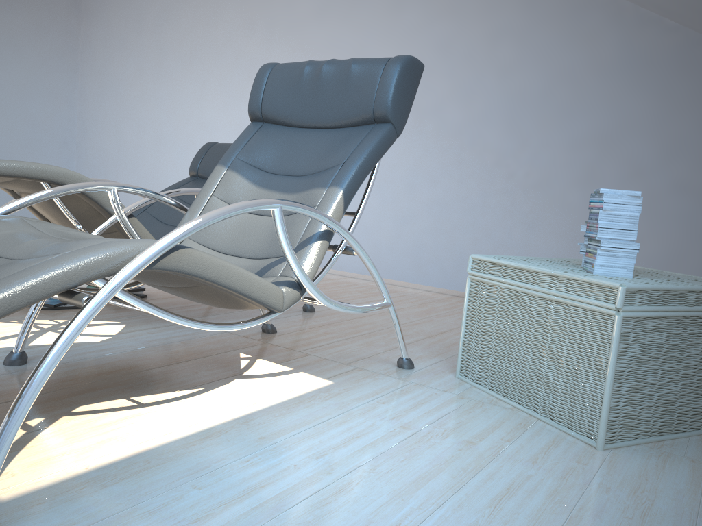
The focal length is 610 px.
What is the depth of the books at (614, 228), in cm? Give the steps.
Edges: (610, 189), (610, 276)
True span ≈ 30.6 cm
Apparent span = 276 − 189 = 87 px
Depth = focal length × true span ÷ apparent span = 610 × 30.6 ÷ 87 = 214.6 cm
